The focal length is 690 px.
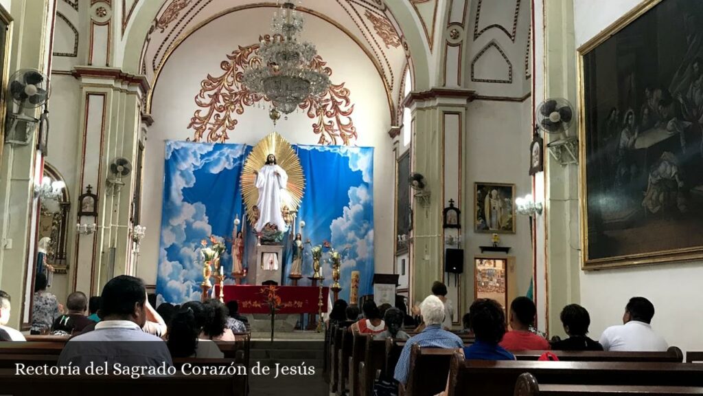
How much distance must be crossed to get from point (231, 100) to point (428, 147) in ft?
21.7

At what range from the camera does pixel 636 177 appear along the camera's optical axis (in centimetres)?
605

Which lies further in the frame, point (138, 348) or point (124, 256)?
point (124, 256)

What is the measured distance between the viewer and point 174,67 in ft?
57.3

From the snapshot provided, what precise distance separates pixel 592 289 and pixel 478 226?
604cm

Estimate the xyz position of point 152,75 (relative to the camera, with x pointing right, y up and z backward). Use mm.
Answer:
(-4893, 2990, -16891)

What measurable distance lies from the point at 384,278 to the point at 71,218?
18.7ft

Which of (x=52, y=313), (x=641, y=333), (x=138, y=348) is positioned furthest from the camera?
(x=52, y=313)

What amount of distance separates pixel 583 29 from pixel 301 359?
6.81m

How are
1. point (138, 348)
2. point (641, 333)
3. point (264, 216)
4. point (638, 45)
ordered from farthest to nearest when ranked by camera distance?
point (264, 216), point (638, 45), point (641, 333), point (138, 348)

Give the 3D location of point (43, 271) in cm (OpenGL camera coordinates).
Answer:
(-445, -106, -995)

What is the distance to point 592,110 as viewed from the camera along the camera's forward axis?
6930 millimetres

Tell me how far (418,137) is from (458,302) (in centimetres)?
323

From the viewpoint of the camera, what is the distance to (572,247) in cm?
725

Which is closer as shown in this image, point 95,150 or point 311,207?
point 95,150

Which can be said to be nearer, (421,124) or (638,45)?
(638,45)

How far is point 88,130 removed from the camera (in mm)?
12203

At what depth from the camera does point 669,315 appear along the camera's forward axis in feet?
18.5

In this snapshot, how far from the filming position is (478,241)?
42.4 ft

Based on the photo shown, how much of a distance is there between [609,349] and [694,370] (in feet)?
5.72

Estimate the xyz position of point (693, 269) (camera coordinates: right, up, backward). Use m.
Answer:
(2.63, -0.55, -5.30)

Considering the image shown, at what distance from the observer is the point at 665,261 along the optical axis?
5.54 metres

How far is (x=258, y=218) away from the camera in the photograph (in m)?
16.6
